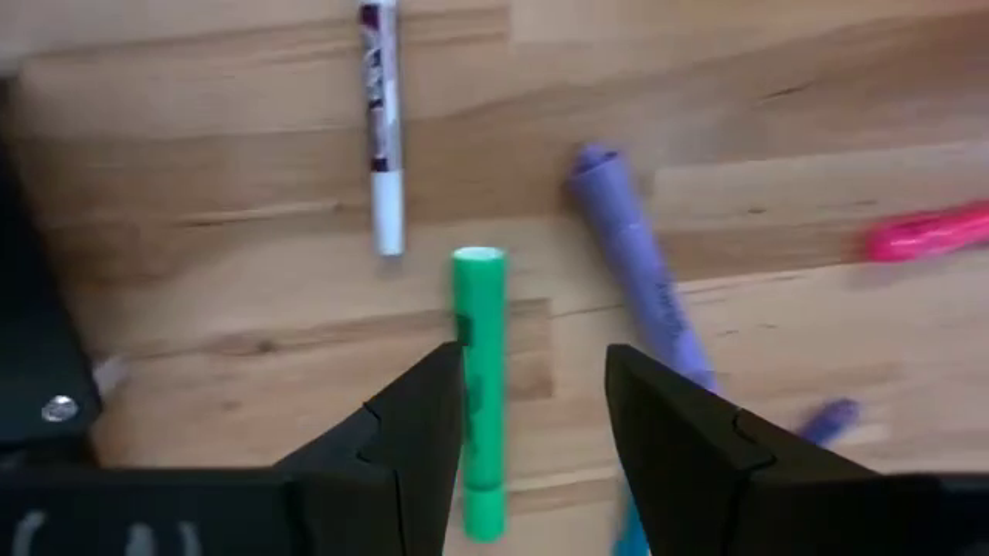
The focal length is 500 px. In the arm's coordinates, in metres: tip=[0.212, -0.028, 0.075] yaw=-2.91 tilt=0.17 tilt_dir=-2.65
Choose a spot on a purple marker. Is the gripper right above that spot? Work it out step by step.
Purple marker: pixel (642, 286)
Where the gripper would land: (495, 280)
Error right in the picture ~ 0.052 m
Error up in the picture ~ -0.004 m
Picture right, in the arm's axes = (cos(yaw), sin(yaw)) = (cos(-2.91), sin(-2.91)) = (-0.973, -0.230)
Picture up, in the arm's axes = (-sin(yaw), cos(yaw)) = (0.230, -0.973)
Move = error right * picture right + error up * picture up = 0.052 * (-0.973, -0.230) + (-0.004) * (0.230, -0.973) = (-0.052, -0.008) m
New position = tip + move = (0.212, -0.028) + (-0.052, -0.008) = (0.160, -0.036) m
Distance to move = sqrt((-0.052)**2 + (-0.008)**2) = 0.053 m
Lined up (within 0.02 m)? 0.053 >= 0.02, so no
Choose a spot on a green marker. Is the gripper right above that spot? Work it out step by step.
Green marker: pixel (476, 379)
Where the gripper would land: (495, 280)
Error right in the picture ~ -0.007 m
Error up in the picture ~ -0.037 m
Picture right, in the arm's axes = (cos(yaw), sin(yaw)) = (cos(-2.91), sin(-2.91)) = (-0.973, -0.230)
Picture up, in the arm's axes = (-sin(yaw), cos(yaw)) = (0.230, -0.973)
Move = error right * picture right + error up * picture up = -0.007 * (-0.973, -0.230) + (-0.037) * (0.230, -0.973) = (-0.002, 0.038) m
New position = tip + move = (0.212, -0.028) + (-0.002, 0.038) = (0.210, 0.010) m
Distance to move = sqrt((-0.002)**2 + 0.038**2) = 0.038 m
Lined up (within 0.02 m)? 0.038 >= 0.02, so no
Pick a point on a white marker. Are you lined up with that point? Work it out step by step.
White marker: pixel (382, 130)
Where the gripper would land: (495, 280)
Error right in the picture ~ -0.035 m
Error up in the picture ~ 0.049 m
Picture right, in the arm's axes = (cos(yaw), sin(yaw)) = (cos(-2.91), sin(-2.91)) = (-0.973, -0.230)
Picture up, in the arm's axes = (-sin(yaw), cos(yaw)) = (0.230, -0.973)
Move = error right * picture right + error up * picture up = -0.035 * (-0.973, -0.230) + 0.049 * (0.230, -0.973) = (0.045, -0.040) m
New position = tip + move = (0.212, -0.028) + (0.045, -0.040) = (0.257, -0.068) m
Distance to move = sqrt(0.045**2 + (-0.040)**2) = 0.060 m
Lined up (within 0.02 m)? 0.060 >= 0.02, so no
